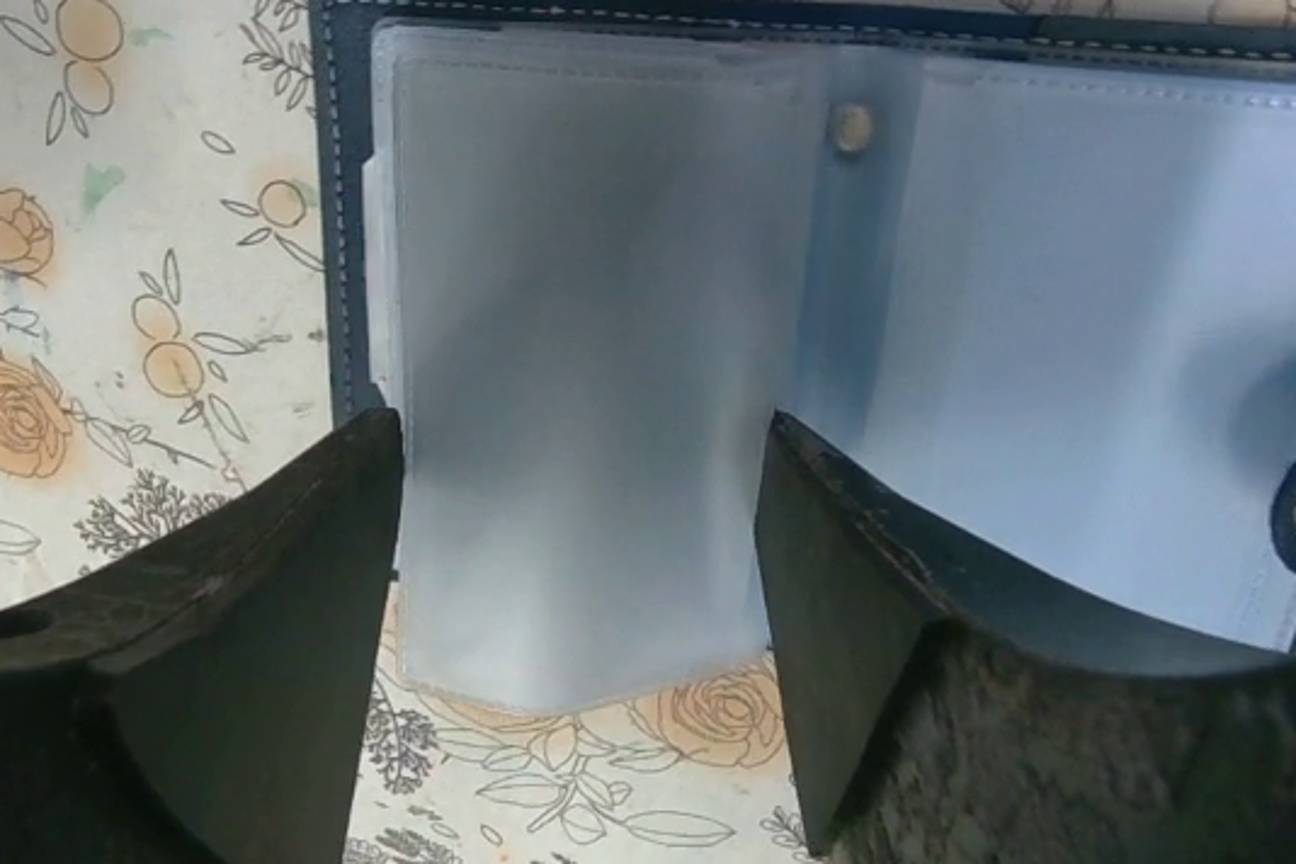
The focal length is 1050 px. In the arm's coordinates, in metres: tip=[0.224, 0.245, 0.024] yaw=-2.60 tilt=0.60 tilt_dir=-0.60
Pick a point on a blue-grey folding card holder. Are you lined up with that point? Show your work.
Blue-grey folding card holder: pixel (1088, 258)
Where the gripper would land if lowered vertically: (578, 431)
Gap right in the image ≈ 0.065 m
Gap up in the image ≈ 0.027 m
Image right, in the arm's axes = (cos(yaw), sin(yaw)) = (cos(-2.60), sin(-2.60)) = (-0.857, -0.516)
Image up, in the arm's axes = (-sin(yaw), cos(yaw)) = (0.516, -0.857)
Move = gap right * image right + gap up * image up = 0.065 * (-0.857, -0.516) + 0.027 * (0.516, -0.857) = (-0.042, -0.057) m
Goal = tip + move = (0.224, 0.245) + (-0.042, -0.057) = (0.182, 0.188) m
Distance to move = sqrt((-0.042)^2 + (-0.057)^2) = 0.071 m
Lined up (within 0.02 m)? 0.071 >= 0.02, so no
